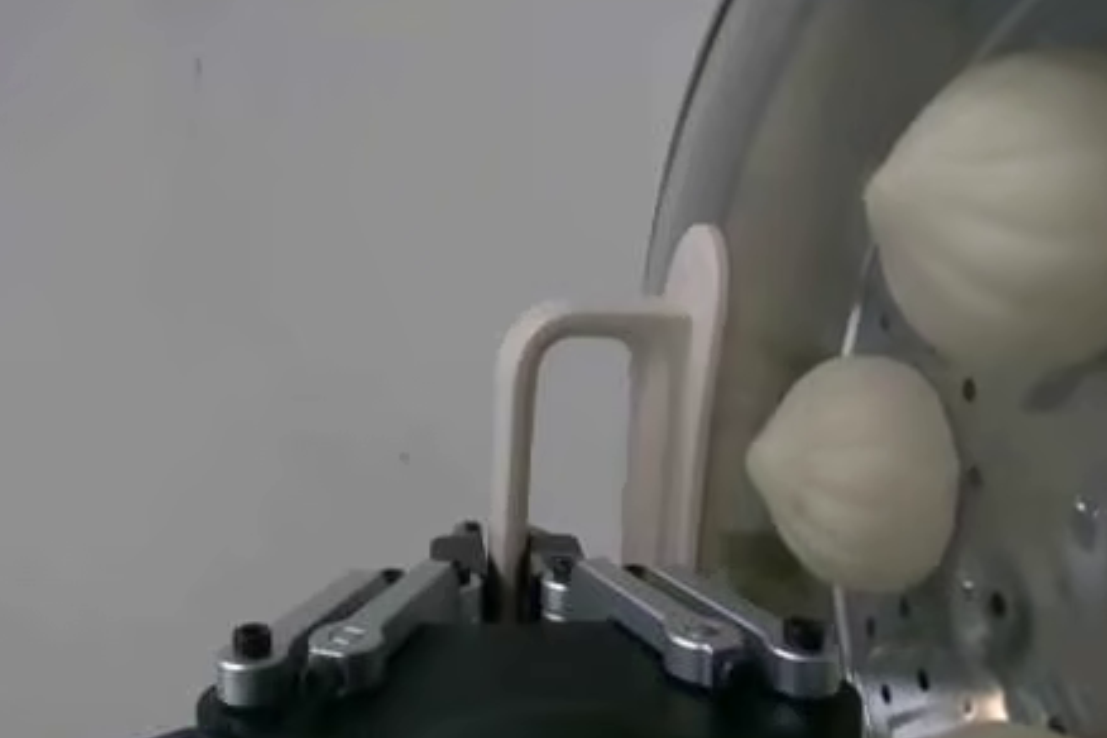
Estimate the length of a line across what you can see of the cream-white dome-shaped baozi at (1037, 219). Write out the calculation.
Actual size ≈ 7.7 cm
Opposite edges: (994, 60), (1077, 363)
Size in pixels = √((1077 − 994)² + (363 − 60)²) = 314 px
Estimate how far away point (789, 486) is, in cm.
26.8
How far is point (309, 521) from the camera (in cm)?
53.1
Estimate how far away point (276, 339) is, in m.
0.513
